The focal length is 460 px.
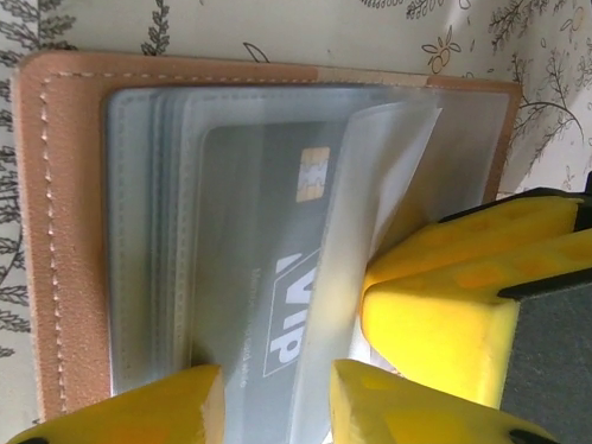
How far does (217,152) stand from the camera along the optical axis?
0.080m

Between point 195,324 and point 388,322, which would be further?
point 388,322

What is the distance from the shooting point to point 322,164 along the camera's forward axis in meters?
0.100

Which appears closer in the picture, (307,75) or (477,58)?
(307,75)

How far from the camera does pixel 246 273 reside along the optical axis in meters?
0.095

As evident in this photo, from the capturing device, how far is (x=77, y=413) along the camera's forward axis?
0.069 m

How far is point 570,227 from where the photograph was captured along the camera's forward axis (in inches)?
5.11

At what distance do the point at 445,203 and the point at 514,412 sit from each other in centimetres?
7.5

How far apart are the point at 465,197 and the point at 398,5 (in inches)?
3.06

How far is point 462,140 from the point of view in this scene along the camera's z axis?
153 mm

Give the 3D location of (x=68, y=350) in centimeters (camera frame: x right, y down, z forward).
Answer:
(-4.0, 2.3, 7.9)

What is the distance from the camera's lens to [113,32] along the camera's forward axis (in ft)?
0.235

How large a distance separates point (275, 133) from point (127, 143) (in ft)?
0.094

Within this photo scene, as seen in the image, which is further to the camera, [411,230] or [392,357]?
[411,230]

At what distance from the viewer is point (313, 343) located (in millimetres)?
125

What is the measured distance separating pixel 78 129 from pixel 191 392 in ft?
0.151

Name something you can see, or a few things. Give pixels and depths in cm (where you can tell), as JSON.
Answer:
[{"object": "tan leather-like bifold card holder", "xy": [63, 227], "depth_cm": 7.1}, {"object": "clear plastic sleeve", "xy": [241, 286]}, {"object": "grey card", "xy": [265, 227], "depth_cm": 9.4}]

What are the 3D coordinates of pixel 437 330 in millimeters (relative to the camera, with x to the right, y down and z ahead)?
(33, 25, 110)
